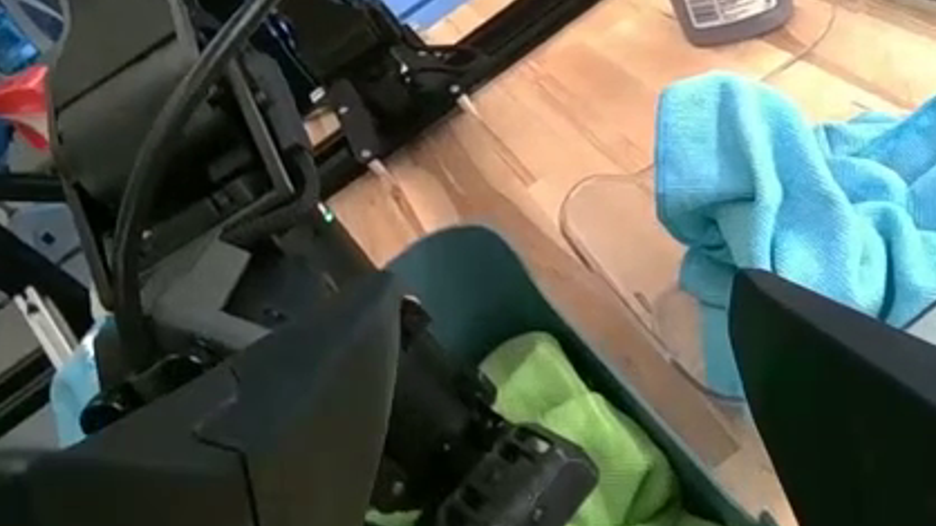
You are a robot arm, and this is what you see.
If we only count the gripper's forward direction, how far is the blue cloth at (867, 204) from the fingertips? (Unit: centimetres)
22.9
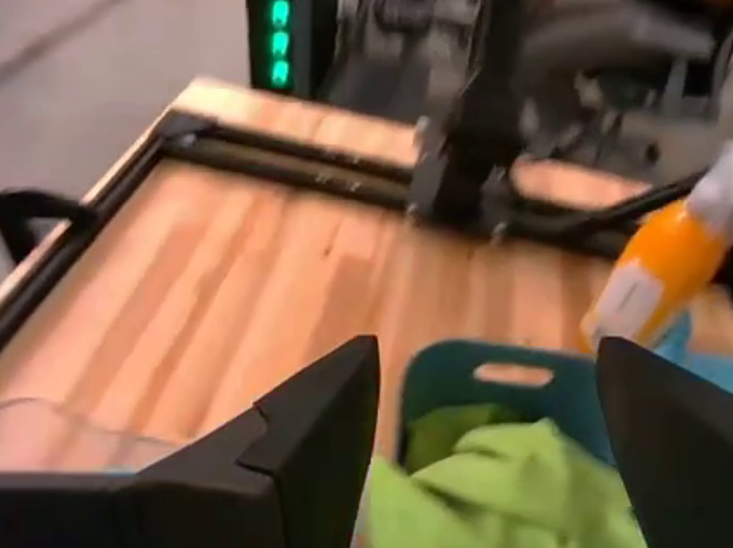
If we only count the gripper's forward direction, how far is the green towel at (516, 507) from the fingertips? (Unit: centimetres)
17.5
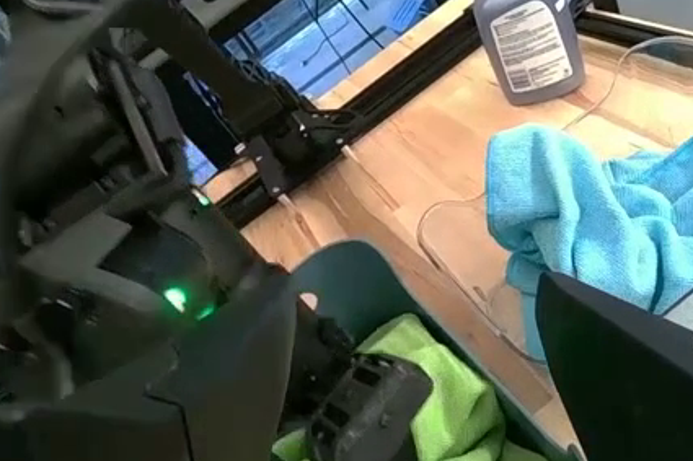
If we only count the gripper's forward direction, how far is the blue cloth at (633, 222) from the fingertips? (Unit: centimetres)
22.6
